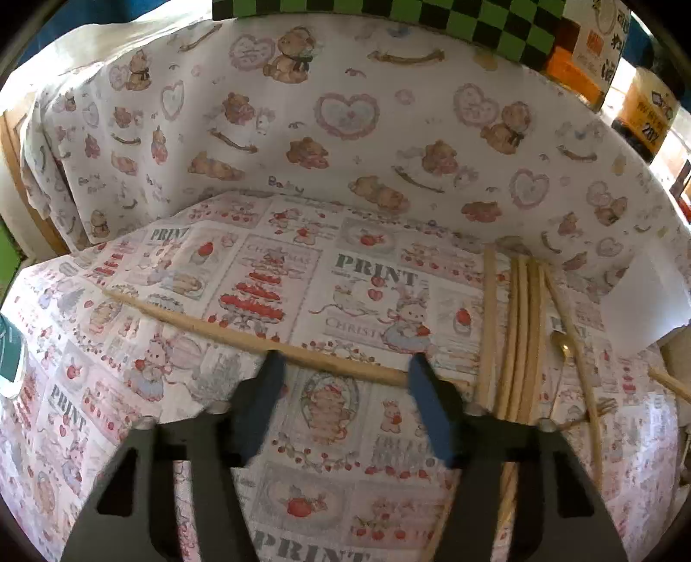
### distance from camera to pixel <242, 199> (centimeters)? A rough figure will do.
20 cm

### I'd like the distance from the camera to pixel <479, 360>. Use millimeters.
140 mm

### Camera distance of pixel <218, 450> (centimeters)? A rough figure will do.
6 cm

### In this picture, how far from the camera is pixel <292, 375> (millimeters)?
125 mm

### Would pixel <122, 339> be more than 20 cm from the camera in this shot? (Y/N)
N

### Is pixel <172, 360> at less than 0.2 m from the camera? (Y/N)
Y

